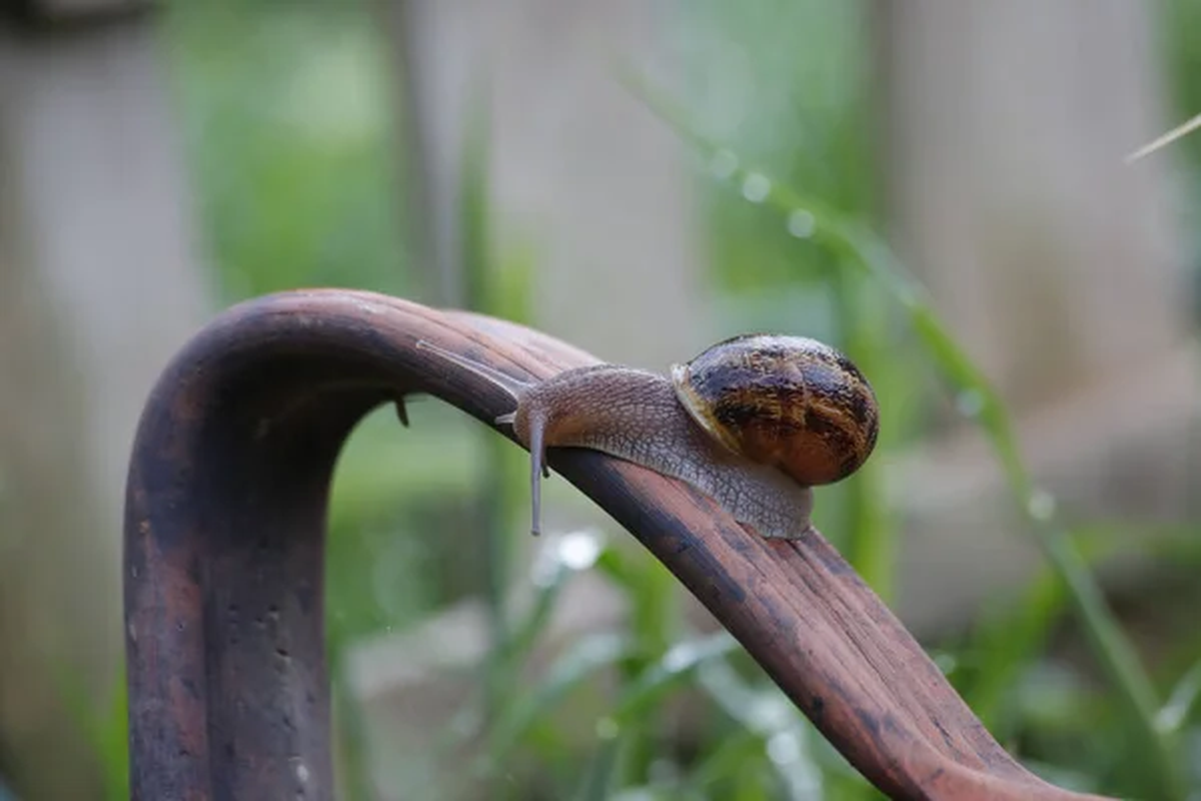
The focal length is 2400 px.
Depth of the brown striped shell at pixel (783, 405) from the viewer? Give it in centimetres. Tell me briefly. Depth: 31 centimeters.
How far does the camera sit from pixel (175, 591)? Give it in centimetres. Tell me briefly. It's about 27 centimeters away.
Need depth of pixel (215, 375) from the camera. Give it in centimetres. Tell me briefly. Looks like 27 centimeters.
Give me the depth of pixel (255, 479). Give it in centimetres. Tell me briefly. Estimated at 28 centimeters.
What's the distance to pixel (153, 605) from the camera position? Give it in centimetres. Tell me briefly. It's 27 centimeters away.
